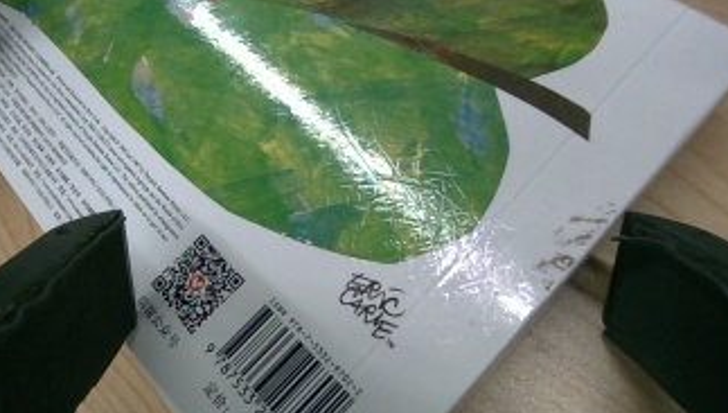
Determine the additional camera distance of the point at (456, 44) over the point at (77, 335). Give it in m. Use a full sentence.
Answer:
Relative to the camera, the point at (456, 44) is deeper than the point at (77, 335) by 0.031m.
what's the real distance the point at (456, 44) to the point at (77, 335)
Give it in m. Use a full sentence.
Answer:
Measured point to point, the point at (456, 44) and the point at (77, 335) are 0.082m apart.
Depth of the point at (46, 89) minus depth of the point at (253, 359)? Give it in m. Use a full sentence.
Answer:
Relative to the point at (253, 359), the point at (46, 89) is further back by 0.033m.
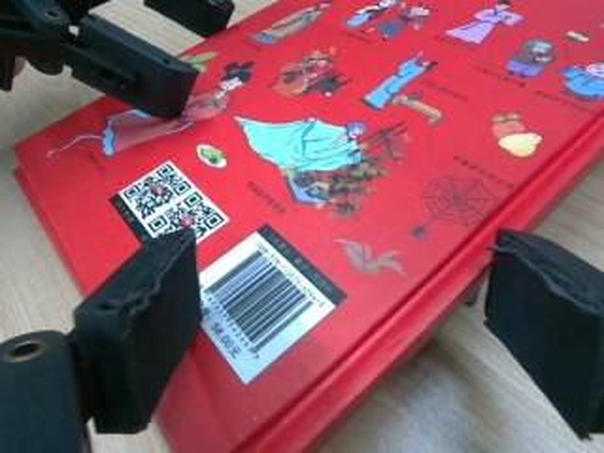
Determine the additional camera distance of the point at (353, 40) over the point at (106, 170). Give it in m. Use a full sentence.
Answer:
Relative to the camera, the point at (353, 40) is deeper than the point at (106, 170) by 0.026m.
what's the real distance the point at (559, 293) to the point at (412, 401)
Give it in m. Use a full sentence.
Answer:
Measured point to point, the point at (559, 293) and the point at (412, 401) are 0.064m apart.
